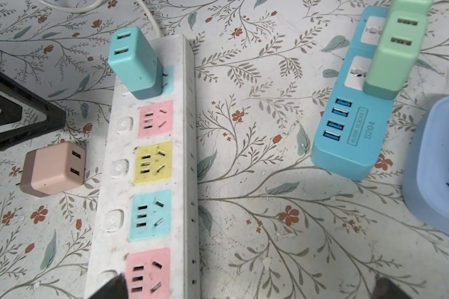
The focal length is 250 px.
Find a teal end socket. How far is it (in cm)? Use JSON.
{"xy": [135, 63], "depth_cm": 20.3}
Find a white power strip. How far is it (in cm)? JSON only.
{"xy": [144, 237], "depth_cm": 18.7}
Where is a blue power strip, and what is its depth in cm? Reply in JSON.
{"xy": [349, 135], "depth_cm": 19.3}
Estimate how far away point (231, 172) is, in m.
0.229
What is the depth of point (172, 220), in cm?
18.8
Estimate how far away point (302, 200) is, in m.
0.209
